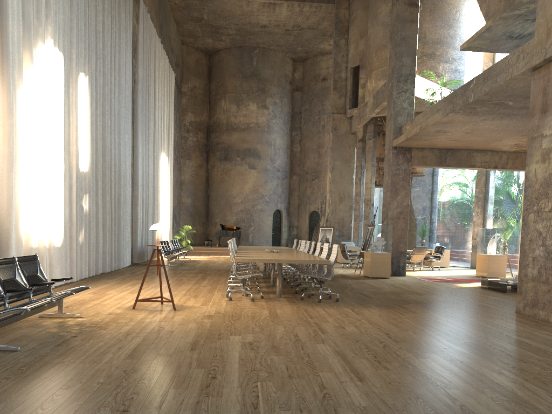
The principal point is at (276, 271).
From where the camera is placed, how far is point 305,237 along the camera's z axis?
1130 inches

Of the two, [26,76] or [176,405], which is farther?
[26,76]

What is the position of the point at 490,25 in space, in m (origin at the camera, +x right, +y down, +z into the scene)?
(5.00, -5.72, 11.02)

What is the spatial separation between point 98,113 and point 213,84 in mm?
18190

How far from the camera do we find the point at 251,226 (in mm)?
27297

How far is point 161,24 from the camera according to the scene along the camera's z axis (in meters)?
19.9

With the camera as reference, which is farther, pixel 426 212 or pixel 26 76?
pixel 426 212

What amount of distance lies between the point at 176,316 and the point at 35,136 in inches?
157

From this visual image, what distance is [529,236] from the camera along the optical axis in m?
7.49

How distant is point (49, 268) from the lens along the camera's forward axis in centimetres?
853

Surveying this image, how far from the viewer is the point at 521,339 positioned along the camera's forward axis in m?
5.67

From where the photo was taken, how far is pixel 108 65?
11.9m

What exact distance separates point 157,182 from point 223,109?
10.2 metres

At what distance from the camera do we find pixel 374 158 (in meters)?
20.2

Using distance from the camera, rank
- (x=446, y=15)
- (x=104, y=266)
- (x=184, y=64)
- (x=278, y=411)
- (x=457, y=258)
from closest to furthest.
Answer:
(x=278, y=411) → (x=104, y=266) → (x=446, y=15) → (x=184, y=64) → (x=457, y=258)

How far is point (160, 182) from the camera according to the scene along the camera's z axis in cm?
1964

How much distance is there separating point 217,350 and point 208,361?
43cm

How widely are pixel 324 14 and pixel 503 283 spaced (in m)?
17.2

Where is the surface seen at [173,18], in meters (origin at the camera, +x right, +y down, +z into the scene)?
(-4.99, -12.28, 23.04)

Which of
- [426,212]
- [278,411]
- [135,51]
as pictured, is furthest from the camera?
[426,212]

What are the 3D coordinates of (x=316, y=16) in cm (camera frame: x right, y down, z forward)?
(195, -1214, 2264)

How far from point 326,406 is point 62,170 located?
7762mm
